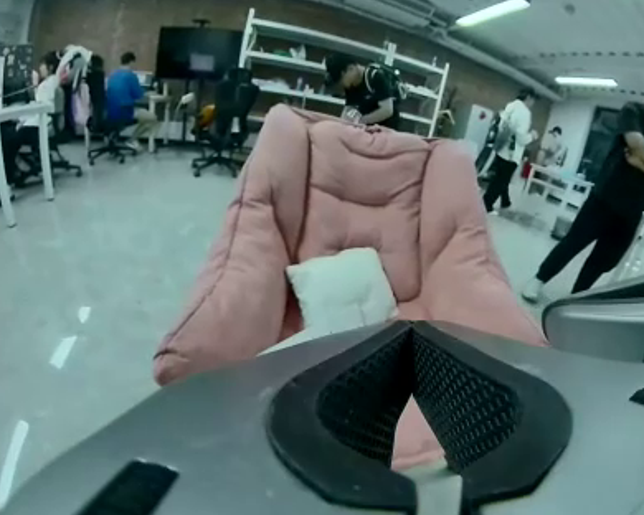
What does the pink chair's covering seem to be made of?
It seems to be made of soft, padded fabric.
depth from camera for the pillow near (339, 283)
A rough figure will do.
Approximately 0.6 metres
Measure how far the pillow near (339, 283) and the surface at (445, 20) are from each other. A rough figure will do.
Approximately 4.5 metres
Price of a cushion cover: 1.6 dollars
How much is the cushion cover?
The cushion cover costs 1.6 dollars.
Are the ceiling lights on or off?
They're on
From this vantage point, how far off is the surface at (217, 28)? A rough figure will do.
Approximately 2.5 metres
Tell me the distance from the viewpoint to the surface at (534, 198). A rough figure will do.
Approximately 2.9 metres
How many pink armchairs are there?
Just one
